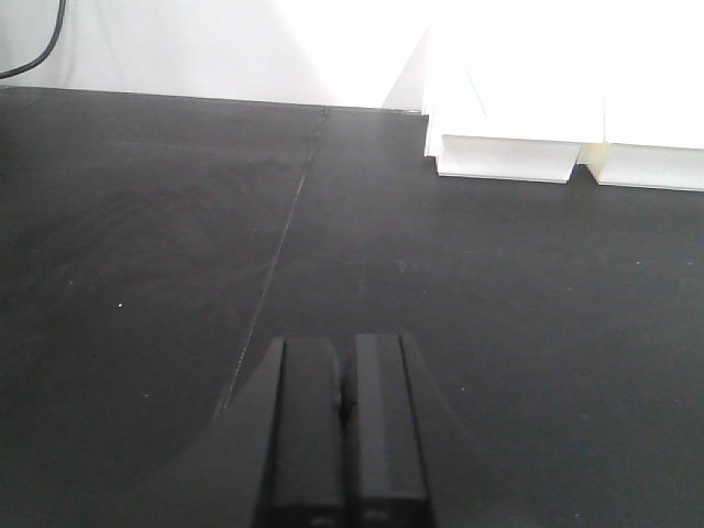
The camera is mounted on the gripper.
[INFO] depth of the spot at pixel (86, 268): 0.398 metres
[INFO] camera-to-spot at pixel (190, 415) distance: 0.291 metres
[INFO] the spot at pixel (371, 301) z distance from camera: 0.378 metres
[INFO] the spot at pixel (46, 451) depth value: 0.269 metres
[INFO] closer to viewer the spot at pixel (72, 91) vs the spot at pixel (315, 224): the spot at pixel (315, 224)
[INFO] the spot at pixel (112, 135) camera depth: 0.616 metres
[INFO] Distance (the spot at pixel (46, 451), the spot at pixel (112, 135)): 0.427 metres
